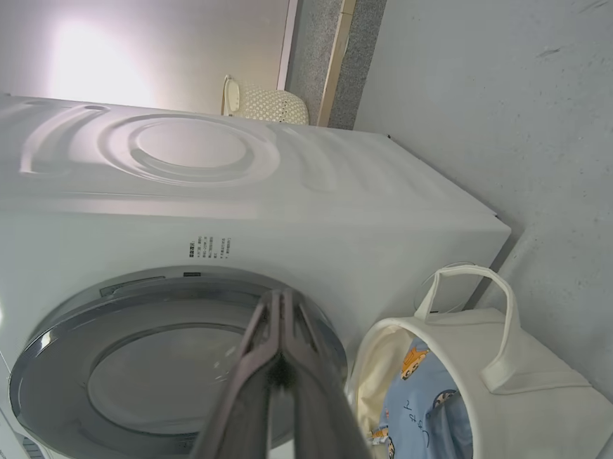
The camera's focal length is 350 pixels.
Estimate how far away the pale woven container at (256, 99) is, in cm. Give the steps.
Real span ~ 24.6 cm
Edge pixels: (222, 95), (306, 105)
Span in pixels = sqrt((306 - 222)**2 + (105 - 95)**2) = 85 px
Distance = focal length * real span / span in pixels = 350 * 24.6 / 85 = 101.3 cm
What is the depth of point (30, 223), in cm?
34.6
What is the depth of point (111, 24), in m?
1.031
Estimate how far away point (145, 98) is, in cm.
116.5
